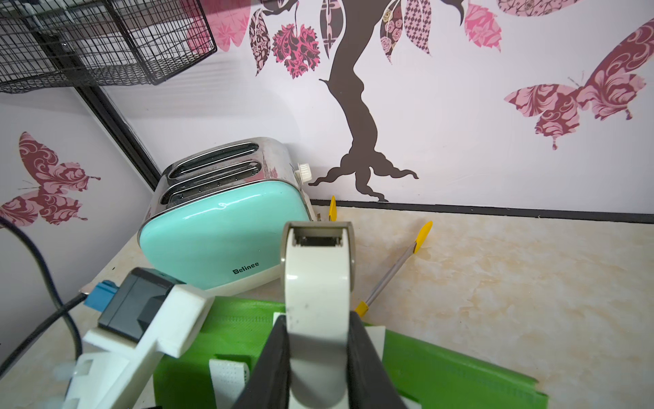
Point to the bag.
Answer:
[460,372]

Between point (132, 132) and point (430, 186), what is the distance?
0.757 meters

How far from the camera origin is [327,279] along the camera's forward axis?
0.264ft

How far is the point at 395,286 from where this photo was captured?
39.8 centimetres

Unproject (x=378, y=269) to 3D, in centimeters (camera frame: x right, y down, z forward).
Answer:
(11.1, 12.3, 42.5)

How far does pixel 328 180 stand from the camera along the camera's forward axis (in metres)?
0.568

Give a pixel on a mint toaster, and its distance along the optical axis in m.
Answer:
(219, 230), 0.334 m

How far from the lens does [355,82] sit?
0.417 metres

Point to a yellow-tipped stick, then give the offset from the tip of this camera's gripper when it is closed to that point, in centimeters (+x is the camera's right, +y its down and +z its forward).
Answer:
[392, 269], offset (12.6, 6.5, 30.2)

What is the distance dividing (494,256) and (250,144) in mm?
476

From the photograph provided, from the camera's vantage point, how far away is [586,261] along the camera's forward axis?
377 mm

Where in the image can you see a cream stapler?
(318, 269)

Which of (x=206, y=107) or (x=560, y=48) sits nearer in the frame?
(x=560, y=48)

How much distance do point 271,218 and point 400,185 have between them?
32.2 cm

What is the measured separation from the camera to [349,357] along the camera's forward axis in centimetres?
7.9

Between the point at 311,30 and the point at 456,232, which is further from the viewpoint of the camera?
the point at 456,232

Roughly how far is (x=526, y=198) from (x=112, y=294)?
658 millimetres

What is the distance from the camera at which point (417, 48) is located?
1.197ft

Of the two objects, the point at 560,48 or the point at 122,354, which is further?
the point at 560,48

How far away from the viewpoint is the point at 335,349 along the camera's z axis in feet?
0.276

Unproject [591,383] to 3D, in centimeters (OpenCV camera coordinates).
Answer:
(32.9, 21.0, 27.7)
